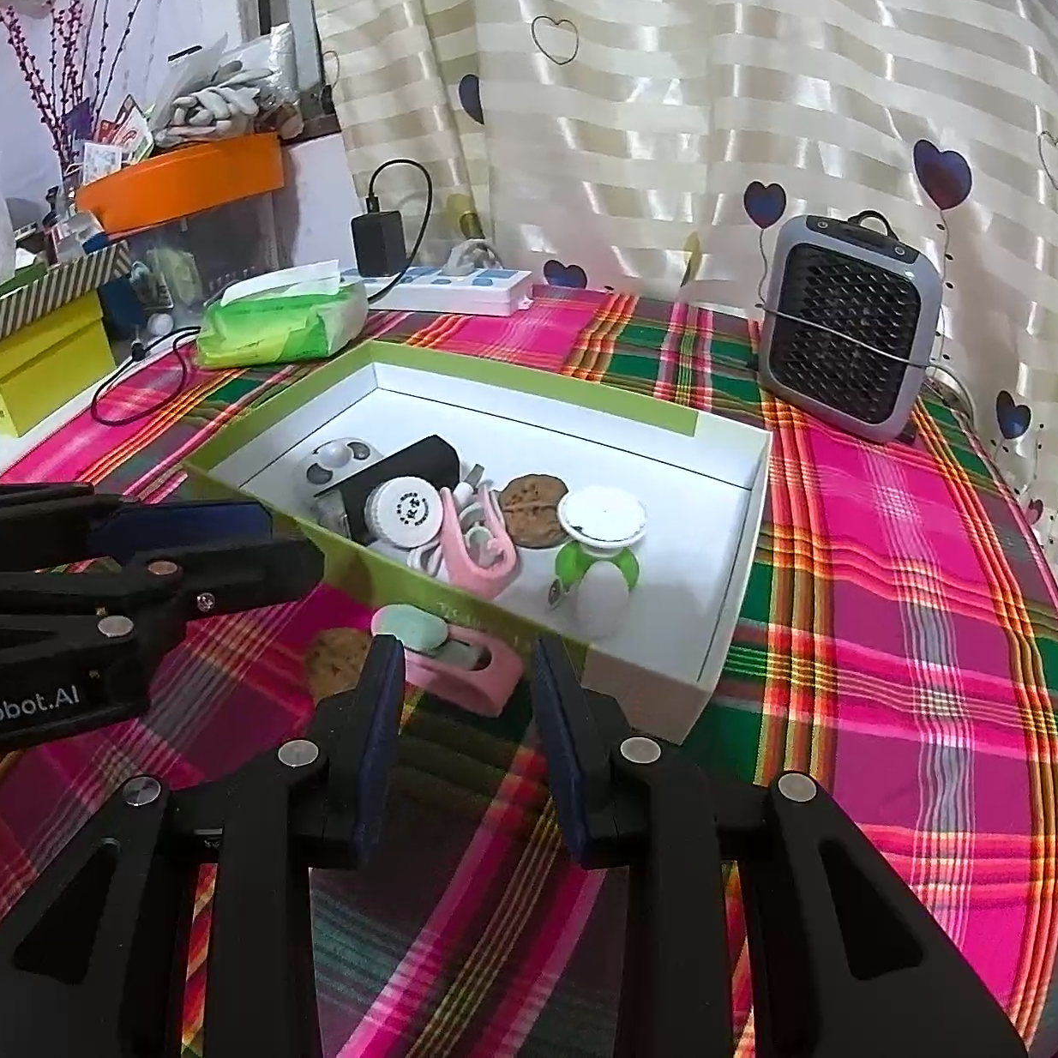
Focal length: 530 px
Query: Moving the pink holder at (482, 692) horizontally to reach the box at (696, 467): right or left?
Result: right
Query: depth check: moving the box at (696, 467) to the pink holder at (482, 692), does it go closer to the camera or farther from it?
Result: closer
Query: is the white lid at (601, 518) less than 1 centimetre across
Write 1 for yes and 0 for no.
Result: 0
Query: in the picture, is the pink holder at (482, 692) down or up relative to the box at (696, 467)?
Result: down
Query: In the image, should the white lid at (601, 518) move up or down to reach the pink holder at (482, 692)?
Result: down
